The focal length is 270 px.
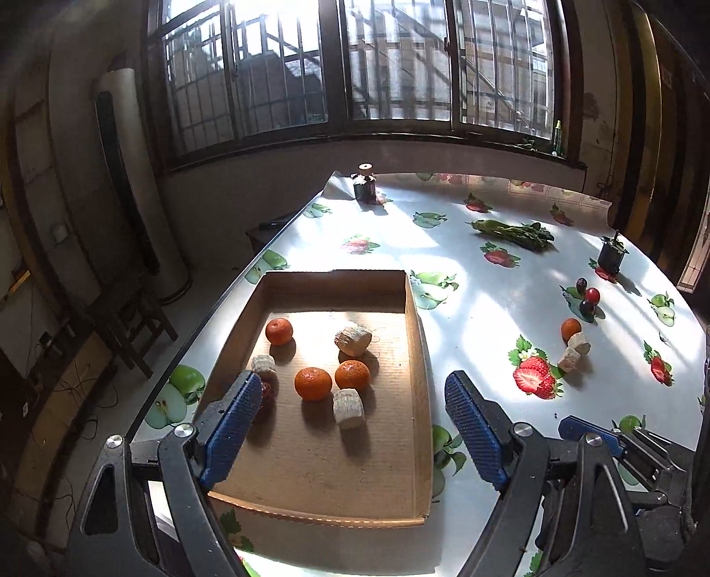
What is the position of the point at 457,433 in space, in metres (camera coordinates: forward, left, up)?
(0.216, -0.095, -0.124)

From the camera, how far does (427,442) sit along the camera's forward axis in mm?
186

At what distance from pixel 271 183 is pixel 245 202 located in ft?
0.748

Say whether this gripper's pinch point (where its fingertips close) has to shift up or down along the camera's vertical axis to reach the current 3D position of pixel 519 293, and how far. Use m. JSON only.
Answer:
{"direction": "up", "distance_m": 0.044}

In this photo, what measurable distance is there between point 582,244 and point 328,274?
0.603 meters

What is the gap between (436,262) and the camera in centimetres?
43.5

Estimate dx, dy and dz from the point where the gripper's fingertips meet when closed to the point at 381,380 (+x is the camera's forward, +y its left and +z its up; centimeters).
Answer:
(13.9, -2.8, -4.9)

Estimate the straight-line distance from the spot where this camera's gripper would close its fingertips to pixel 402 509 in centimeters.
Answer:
14.4

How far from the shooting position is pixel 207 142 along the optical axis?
1.483 m

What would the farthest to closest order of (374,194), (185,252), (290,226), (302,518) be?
(185,252) > (374,194) > (290,226) > (302,518)

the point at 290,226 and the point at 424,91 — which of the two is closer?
the point at 290,226

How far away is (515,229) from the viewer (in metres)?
0.475

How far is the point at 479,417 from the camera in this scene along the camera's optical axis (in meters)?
0.081

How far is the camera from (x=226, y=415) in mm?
83

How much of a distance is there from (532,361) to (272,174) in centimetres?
150.6

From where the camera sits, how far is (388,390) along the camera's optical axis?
10.22 inches

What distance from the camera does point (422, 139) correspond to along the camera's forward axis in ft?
3.677

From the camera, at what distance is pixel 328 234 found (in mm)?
542

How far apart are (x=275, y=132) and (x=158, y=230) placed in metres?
1.002

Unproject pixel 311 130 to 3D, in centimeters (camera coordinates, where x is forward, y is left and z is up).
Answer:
(129.3, 23.4, 93.1)

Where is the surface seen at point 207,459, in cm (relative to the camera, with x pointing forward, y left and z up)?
(6.4, 4.5, -4.9)

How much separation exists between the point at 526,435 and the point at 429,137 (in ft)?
4.463

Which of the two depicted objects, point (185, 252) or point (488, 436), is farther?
point (185, 252)

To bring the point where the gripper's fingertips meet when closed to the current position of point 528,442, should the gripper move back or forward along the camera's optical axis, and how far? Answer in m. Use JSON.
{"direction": "back", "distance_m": 0.067}

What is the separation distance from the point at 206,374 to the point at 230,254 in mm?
1702

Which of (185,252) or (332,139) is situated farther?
(185,252)

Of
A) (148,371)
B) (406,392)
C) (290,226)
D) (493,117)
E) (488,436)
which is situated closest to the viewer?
(488,436)
